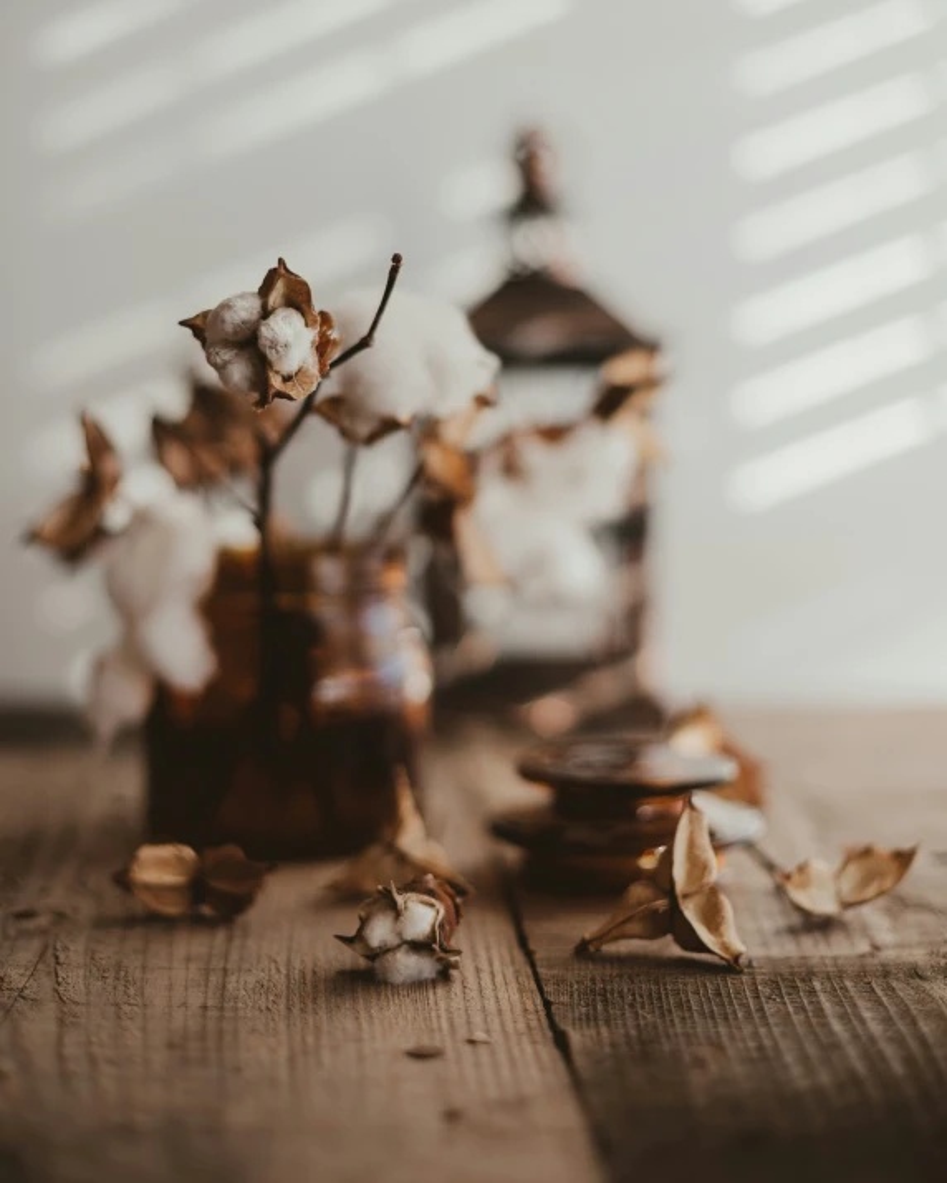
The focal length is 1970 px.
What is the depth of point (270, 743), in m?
0.62
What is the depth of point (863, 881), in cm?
57.8
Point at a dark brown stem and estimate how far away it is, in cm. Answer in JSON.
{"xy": [269, 513], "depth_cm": 60.9}
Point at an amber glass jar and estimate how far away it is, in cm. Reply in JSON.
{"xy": [295, 708], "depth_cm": 62.5}
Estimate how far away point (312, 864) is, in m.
0.64
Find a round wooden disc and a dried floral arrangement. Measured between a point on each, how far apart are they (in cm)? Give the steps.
Round wooden disc: at (623, 766), depth ≈ 61.3 cm
Dried floral arrangement: at (247, 460), depth ≈ 64.3 cm
Gap in the image plane ≈ 15.5 cm
Depth gap = 64.3 − 61.3 = 3.0 cm
Total distance = √(gap in the image plane² + depth gap²) = √(15.5² + 3.0²) = 15.8 cm
